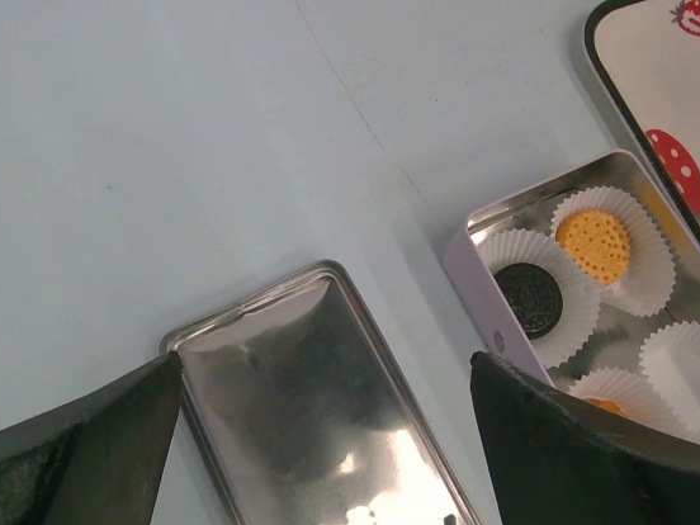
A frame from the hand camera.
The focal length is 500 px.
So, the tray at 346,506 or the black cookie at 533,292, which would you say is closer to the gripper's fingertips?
tray

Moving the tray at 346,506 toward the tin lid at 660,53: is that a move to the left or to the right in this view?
right

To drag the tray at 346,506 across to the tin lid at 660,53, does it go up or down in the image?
up

